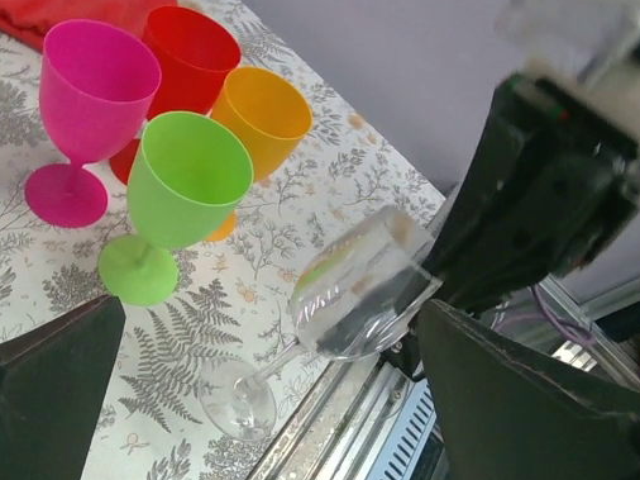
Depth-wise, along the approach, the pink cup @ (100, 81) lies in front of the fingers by 10.9 inches.
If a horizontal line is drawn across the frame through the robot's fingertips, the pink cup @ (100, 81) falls above it.
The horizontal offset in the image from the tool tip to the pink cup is 5.4 inches left.
